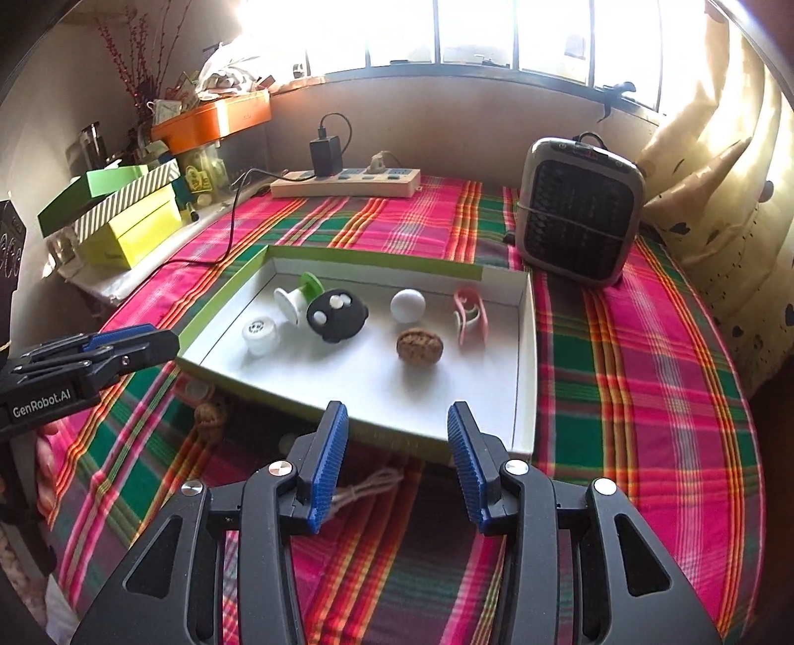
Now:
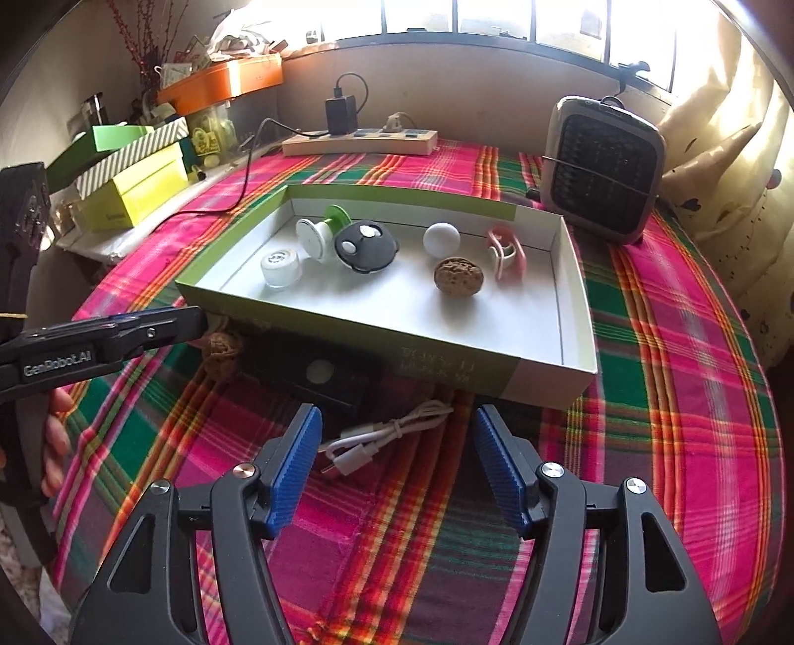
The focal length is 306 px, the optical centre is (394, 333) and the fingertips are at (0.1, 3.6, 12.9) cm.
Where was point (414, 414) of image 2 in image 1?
[368, 482]
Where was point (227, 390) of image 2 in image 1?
[217, 450]
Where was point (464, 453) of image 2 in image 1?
[412, 513]
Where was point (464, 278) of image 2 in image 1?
[422, 352]
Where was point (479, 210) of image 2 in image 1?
[447, 271]
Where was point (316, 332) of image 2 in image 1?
[288, 409]
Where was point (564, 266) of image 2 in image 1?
[526, 329]
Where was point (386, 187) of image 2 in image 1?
[359, 249]
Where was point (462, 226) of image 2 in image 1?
[431, 286]
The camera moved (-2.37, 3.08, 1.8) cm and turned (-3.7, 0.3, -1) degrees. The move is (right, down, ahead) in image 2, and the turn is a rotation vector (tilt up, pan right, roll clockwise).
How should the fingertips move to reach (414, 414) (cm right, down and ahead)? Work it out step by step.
Match in image 1: (368, 482)
Lens distortion: small
With the camera's turn undone = (368, 482) rotated by (3.7, -0.3, 1) degrees = (365, 458)
Parallax in x = 365 − 414 = -49 px
Pixels from centre = 365 − 394 = -29 px
Depth = (focal length × move right − pixels from centre × move ahead) ÷ parallax = (306 × (-2.37) − (-29) × 1.8) ÷ (-49) = (-725.22 − (-52.2)) ÷ (-49) = -673.02 ÷ (-49) = 13.7 cm
Right of the camera = (x − centre x) × depth ÷ focal length = (414 − 394) × 13.7 ÷ 306 = 0.9 cm
Down from the camera = (y − centre y) × depth ÷ focal length = (414 − 333) × 13.7 ÷ 306 = 3.6 cm
Offset = (right, down, depth) − fingertips = (0.9, 3.6, 13.7) − (0.1, 3.6, 12.9) = (0.8, 0.0, 0.8) cm
Between the fingers? maybe
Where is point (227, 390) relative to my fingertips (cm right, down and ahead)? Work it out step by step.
Match in image 1: (217, 450)
Lens distortion: too large to triangulate
Estimated depth ≈ 15.0 cm
Right of the camera ≈ -9.3 cm
Down from the camera ≈ 3.2 cm
Offset = (right, down, depth) − fingertips = (-9.3, 3.2, 15.0) − (0.1, 3.6, 12.9) = (-9.4, -0.4, 2.1) cm
Between the fingers? no
